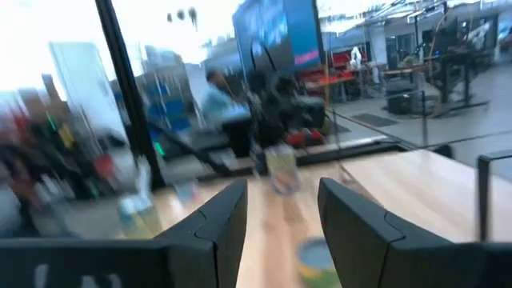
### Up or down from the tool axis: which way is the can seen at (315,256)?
Down.

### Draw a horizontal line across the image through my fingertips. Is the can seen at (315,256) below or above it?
Below.

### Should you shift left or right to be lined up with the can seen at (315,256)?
Right.

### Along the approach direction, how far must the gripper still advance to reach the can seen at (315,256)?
178 mm.

